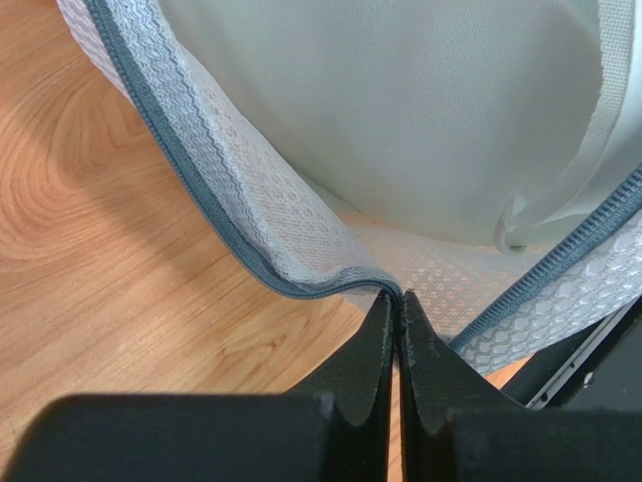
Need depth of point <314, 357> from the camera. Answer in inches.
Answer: Roughly 7.8in.
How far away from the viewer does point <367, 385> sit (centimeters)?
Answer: Roughly 8.3cm.
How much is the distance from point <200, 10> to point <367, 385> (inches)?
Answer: Roughly 5.4in.
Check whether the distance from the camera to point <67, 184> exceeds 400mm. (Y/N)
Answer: N.
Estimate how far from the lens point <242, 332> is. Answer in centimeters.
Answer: Roughly 19.3cm.
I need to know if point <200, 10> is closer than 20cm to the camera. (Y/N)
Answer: Y.
